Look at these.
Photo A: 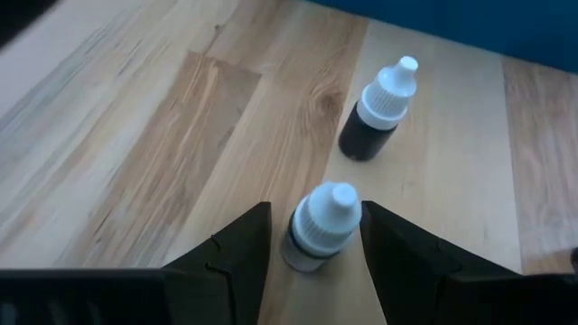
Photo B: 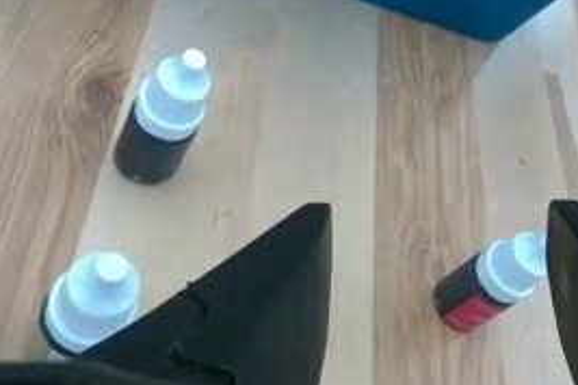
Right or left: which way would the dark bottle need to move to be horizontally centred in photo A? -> left
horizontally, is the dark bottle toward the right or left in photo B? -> left
